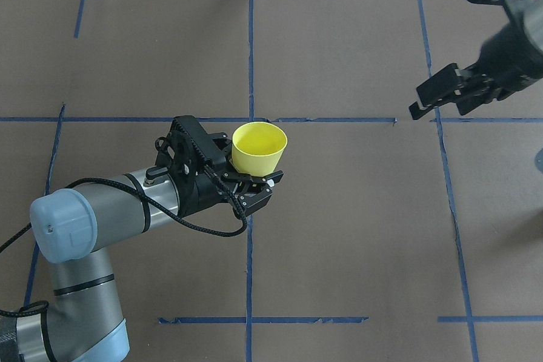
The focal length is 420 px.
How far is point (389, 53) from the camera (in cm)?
96.6
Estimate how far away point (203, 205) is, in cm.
55.1
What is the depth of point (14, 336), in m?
0.500
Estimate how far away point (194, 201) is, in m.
0.534
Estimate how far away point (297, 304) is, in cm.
76.6
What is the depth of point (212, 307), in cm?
76.2
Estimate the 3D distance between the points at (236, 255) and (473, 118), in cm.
57.2
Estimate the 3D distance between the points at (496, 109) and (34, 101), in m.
0.989
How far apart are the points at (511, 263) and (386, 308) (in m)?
0.257
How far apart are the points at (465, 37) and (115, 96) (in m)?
0.801
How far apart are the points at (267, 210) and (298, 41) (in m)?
0.409
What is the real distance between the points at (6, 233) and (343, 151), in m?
0.675
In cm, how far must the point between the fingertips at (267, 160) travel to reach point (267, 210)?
19.8
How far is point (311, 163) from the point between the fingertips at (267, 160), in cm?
22.9
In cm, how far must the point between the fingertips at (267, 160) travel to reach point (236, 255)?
23.1
